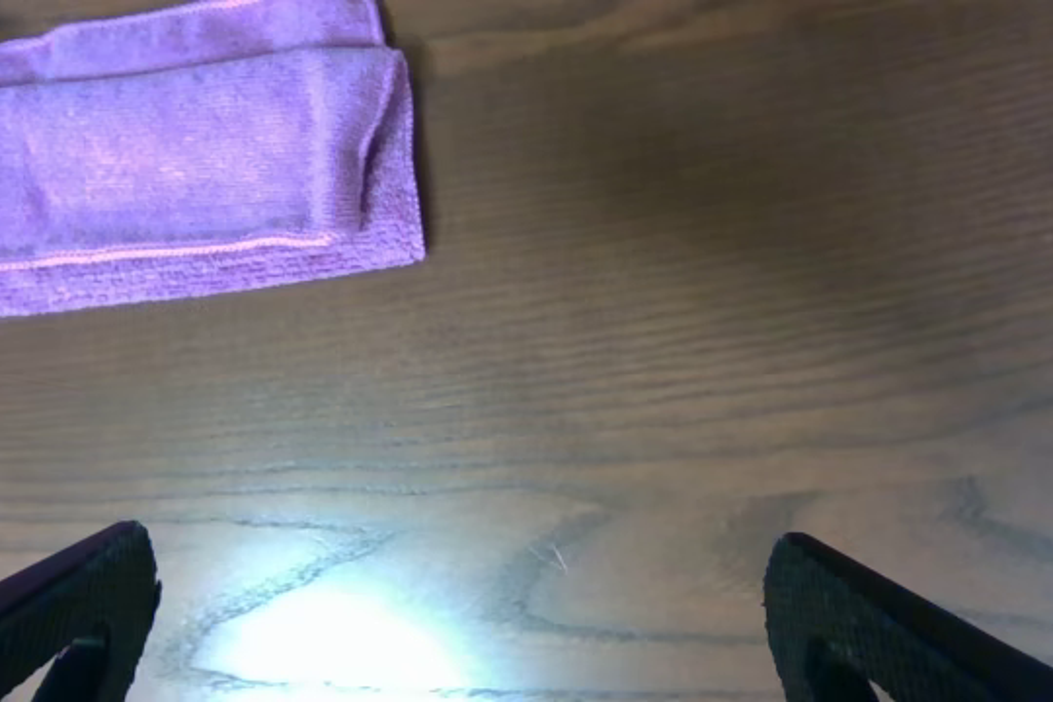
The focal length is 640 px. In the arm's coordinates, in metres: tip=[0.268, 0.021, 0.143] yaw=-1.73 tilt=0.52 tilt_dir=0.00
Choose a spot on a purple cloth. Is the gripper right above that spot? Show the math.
Purple cloth: at (158, 155)
Where the gripper would land: (491, 469)
Offset right in the image ≈ -0.132 m
Offset up in the image ≈ 0.124 m
Image right, in the arm's axes = (cos(yaw), sin(yaw)) = (cos(-1.73), sin(-1.73)) = (-0.159, -0.987)
Image up, in the arm's axes = (-sin(yaw), cos(yaw)) = (0.987, -0.159)
Move = offset right * image right + offset up * image up = -0.132 * (-0.159, -0.987) + 0.124 * (0.987, -0.159) = (0.143, 0.111) m
Goal = tip + move = (0.268, 0.021) + (0.143, 0.111) = (0.411, 0.132) m
Distance to move = sqrt(0.143^2 + 0.111^2) = 0.181 m
Lined up (within 0.02 m)? 0.181 >= 0.02, so no
